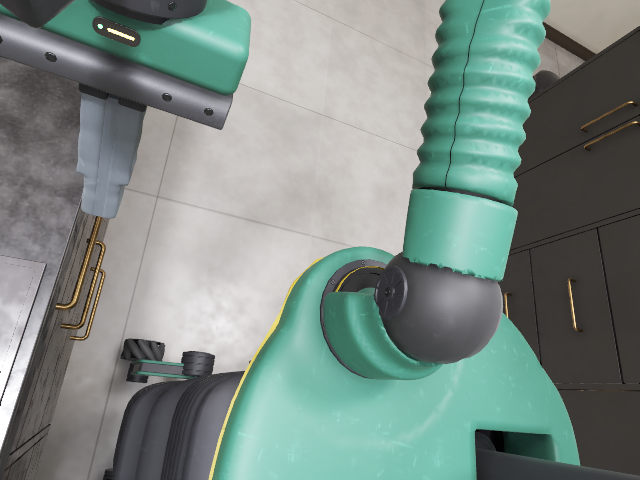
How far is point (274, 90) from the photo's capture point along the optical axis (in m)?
1.857

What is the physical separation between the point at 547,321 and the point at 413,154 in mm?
990

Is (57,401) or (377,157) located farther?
(377,157)

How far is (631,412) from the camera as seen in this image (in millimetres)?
1275

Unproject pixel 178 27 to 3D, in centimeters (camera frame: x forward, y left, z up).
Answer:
(18.3, 6.2, 9.3)

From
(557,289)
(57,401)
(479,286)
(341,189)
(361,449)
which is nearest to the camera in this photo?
(479,286)

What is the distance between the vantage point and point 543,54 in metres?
2.998

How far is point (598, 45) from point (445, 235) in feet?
12.143

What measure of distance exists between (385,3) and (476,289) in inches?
97.52

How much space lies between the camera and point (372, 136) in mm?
2035

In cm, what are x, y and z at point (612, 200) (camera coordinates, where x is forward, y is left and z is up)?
(147.5, -102.5, 13.8)

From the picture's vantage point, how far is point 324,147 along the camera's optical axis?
1.887m

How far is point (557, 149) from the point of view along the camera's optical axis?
5.673 feet

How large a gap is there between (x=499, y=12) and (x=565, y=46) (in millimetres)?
3520

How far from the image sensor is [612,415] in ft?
4.330

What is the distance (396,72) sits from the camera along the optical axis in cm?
224.8

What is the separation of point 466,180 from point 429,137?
0.176ft

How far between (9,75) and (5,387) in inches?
14.01

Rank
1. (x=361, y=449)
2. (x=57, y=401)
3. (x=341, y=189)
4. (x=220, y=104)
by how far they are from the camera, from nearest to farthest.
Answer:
(x=220, y=104) → (x=361, y=449) → (x=57, y=401) → (x=341, y=189)

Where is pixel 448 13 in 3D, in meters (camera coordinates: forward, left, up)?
(0.354, -0.108, 0.191)

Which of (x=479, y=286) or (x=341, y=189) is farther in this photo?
(x=341, y=189)

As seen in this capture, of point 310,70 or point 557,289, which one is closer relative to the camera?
point 557,289

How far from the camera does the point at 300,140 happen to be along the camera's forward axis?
184.0 centimetres
